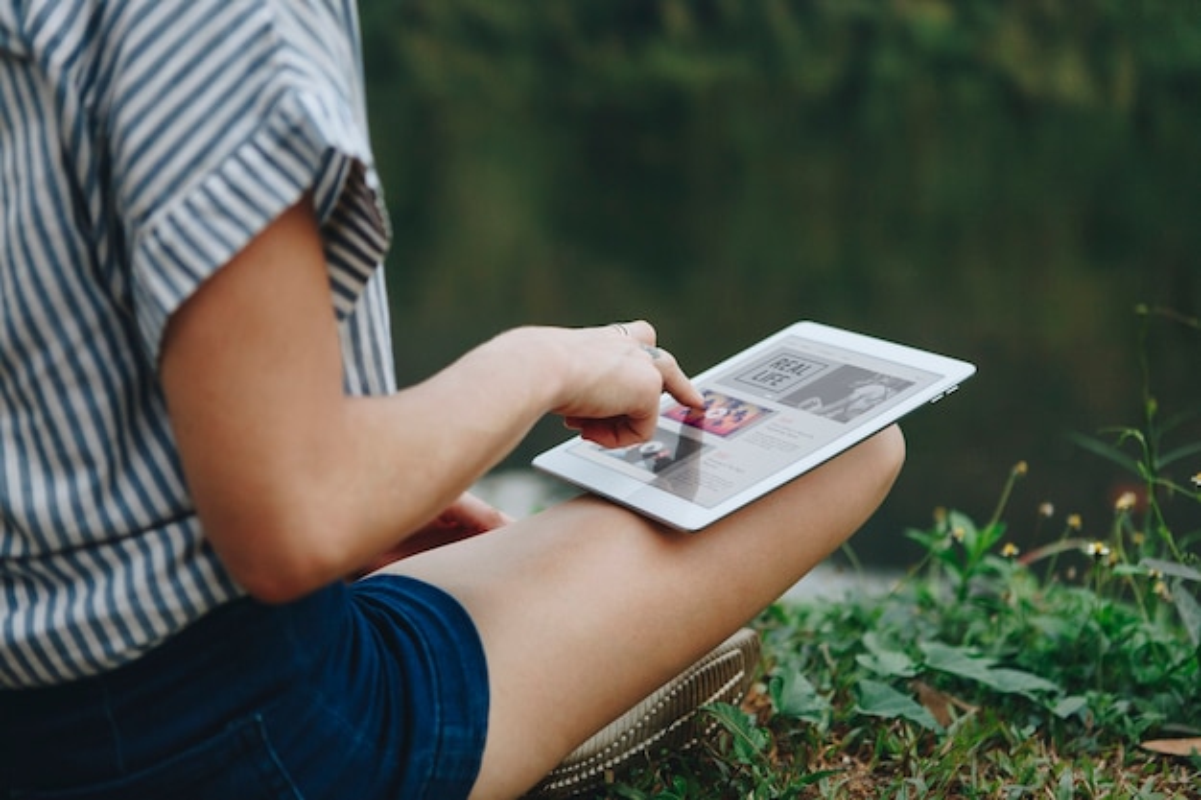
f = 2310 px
What does the white tablet at (760, 423) measure lengthwise?
a) 0.26 metres
b) 0.09 metres
c) 0.42 metres
d) 0.15 metres

a) 0.26 metres

Where along the depth axis is the white tablet at (760, 423), counting from the camera?
a) 1.49 metres
b) 2.55 metres

a) 1.49 metres

